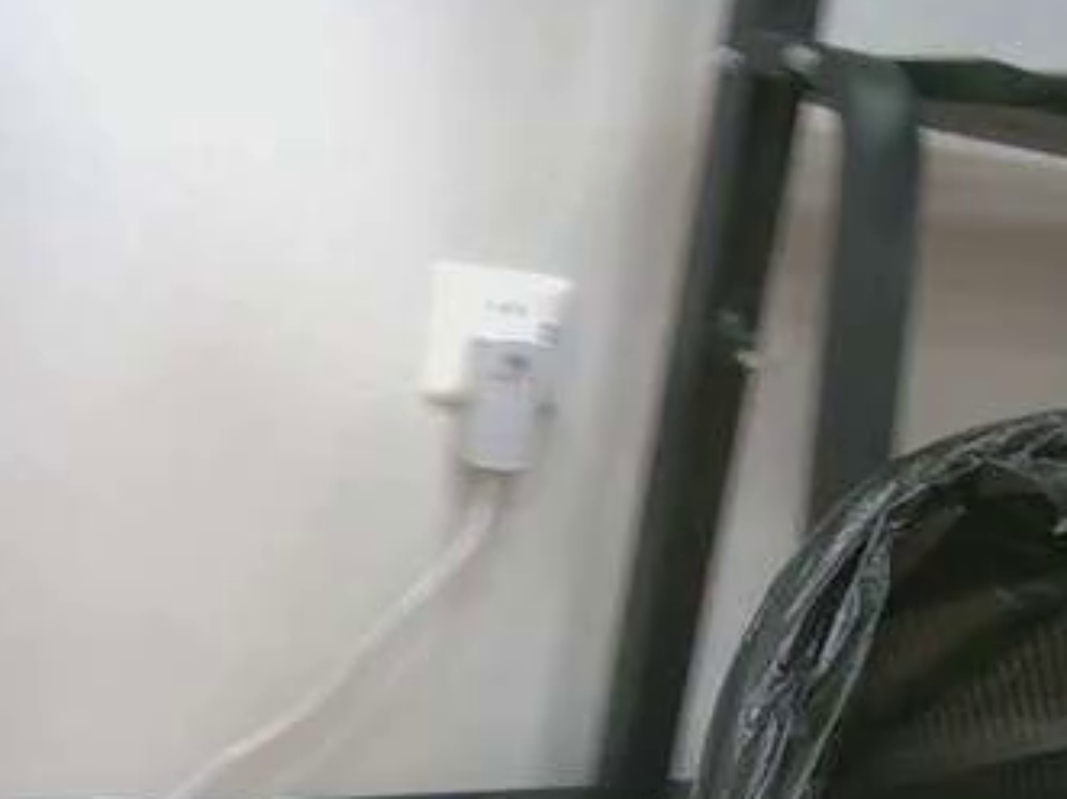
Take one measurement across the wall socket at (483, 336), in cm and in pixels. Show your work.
True size ≈ 7.8 cm
Endpoints: (429, 330), (554, 344)
Apparent size = √((554 - 429)² + (344 - 330)²) = 126 px
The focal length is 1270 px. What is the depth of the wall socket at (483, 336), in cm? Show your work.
Distance from the camera = focal length × true size / apparent size = 1270 × 7.8 / 126 = 78.6 cm
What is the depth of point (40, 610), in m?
0.761
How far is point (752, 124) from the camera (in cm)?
67.3
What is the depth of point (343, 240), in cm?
75.1
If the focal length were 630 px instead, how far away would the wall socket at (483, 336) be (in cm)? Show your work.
Distance from the camera = focal length × true size / apparent size = 630 × 7.8 / 126 = 39.0 cm
